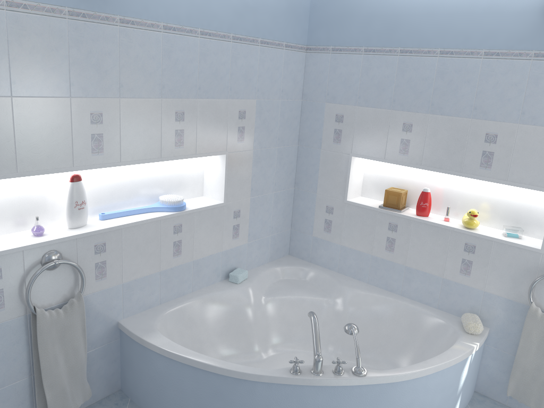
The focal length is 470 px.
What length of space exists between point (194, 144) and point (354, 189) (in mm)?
1246

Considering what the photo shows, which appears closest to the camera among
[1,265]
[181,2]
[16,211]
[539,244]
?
[1,265]

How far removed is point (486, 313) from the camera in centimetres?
285

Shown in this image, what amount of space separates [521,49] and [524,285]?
1.31 meters

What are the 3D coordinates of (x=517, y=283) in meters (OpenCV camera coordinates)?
(1.41, 0.46, 2.71)

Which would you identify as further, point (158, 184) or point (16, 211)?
point (158, 184)

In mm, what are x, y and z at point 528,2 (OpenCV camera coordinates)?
(1338, -1047, 2453)

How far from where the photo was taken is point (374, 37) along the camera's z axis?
3.03 metres

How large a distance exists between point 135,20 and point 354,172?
1765mm

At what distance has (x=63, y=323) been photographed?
2291 mm

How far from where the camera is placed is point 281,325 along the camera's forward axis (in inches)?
127

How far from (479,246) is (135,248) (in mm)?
2007

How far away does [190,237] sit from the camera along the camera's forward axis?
2913 millimetres

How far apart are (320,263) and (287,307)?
504 millimetres

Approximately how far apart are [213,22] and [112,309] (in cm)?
170

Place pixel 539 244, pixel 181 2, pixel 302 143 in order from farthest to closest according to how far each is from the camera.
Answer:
pixel 302 143 → pixel 539 244 → pixel 181 2

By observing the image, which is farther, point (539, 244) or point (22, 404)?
point (539, 244)

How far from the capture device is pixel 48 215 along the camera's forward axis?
7.82ft

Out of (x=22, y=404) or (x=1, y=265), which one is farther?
(x=22, y=404)

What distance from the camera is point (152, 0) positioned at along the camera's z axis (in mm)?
2348

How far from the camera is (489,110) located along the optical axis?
8.72 ft

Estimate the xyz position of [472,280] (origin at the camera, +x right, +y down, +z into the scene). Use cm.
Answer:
(122, 47, 287)

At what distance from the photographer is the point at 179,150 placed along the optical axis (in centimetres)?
269
